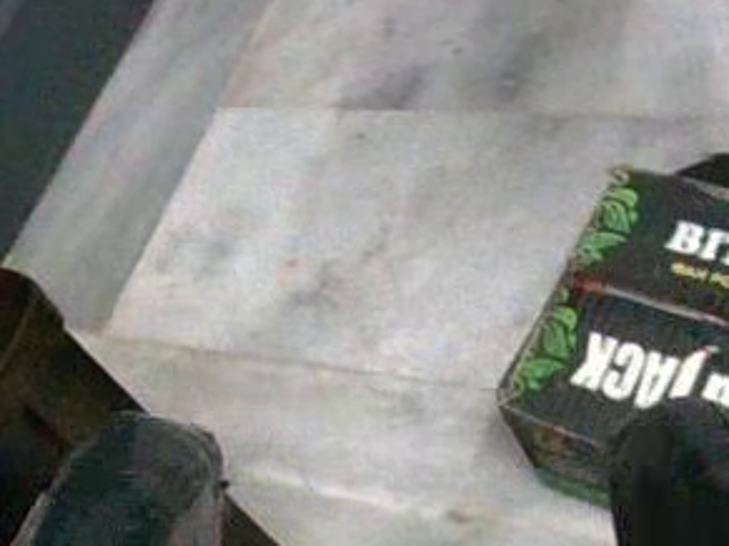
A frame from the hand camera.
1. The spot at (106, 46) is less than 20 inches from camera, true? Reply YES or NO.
NO
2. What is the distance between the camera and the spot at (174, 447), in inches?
Around 3.4 inches
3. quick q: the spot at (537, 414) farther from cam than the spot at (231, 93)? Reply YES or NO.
NO
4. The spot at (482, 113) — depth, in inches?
Around 37.0 inches
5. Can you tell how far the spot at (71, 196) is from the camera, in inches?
Around 40.5 inches
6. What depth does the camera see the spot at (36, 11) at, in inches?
Around 40.2 inches
